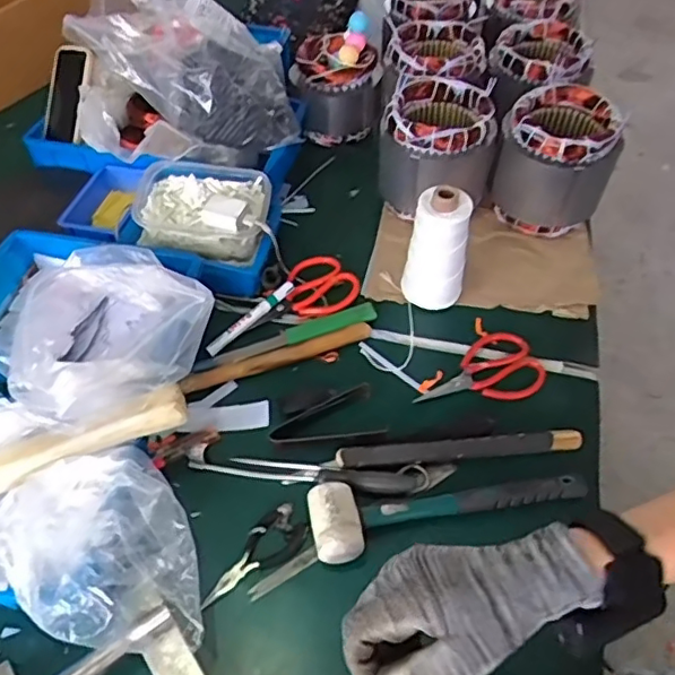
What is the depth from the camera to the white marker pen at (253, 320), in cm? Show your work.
Opposite edges: (207, 354), (293, 283)
Physical size across the line of sight ~ 14.4 cm
Size in the image = sqrt((293 - 207)**2 + (354 - 283)**2) = 112 px
Focal length ~ 650 px
Depth = focal length * physical size / size in the image = 650 * 14.4 / 112 = 83.6 cm
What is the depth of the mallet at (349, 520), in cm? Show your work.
Opposite edges: (306, 502), (586, 494)
Physical size across the line of sight ~ 28.9 cm
Size in the image = sqrt((586 - 306)**2 + (502 - 494)**2) = 280 px
Depth = focal length * physical size / size in the image = 650 * 28.9 / 280 = 67.1 cm
